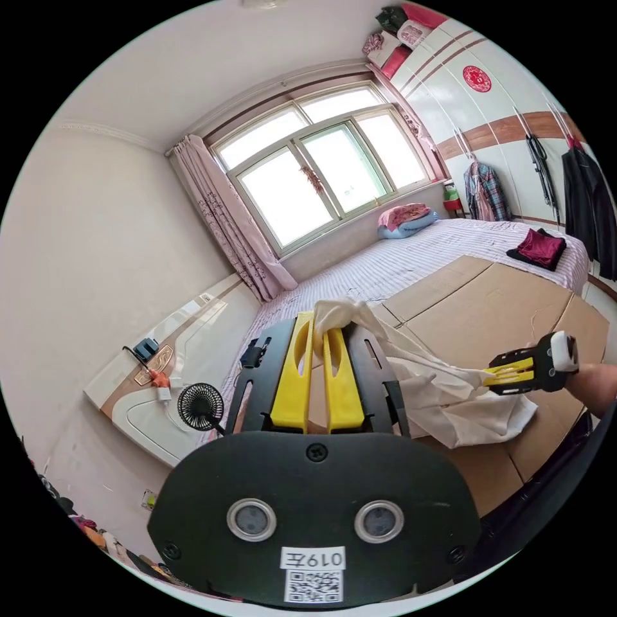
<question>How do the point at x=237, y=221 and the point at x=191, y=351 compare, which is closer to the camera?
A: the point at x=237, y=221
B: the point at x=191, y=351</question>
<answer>B</answer>
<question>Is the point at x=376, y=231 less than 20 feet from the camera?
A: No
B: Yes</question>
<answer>B</answer>
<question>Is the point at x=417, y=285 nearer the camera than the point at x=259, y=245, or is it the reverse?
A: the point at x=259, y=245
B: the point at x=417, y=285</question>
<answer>B</answer>
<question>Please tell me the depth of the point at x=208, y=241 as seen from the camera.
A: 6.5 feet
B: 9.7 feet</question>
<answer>A</answer>
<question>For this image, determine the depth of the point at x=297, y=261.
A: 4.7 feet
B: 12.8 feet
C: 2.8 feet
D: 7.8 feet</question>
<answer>D</answer>
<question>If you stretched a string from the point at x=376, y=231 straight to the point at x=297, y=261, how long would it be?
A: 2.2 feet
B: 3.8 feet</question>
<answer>B</answer>
